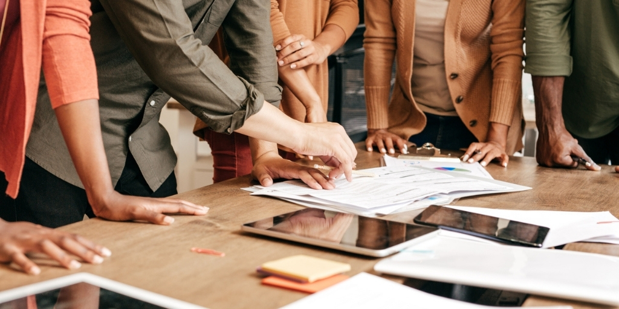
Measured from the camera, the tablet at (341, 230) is 108.4 cm away.
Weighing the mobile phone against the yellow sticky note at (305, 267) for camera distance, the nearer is the yellow sticky note.
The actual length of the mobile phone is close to 17.2 cm.
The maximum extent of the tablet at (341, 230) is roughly 24.7 cm.
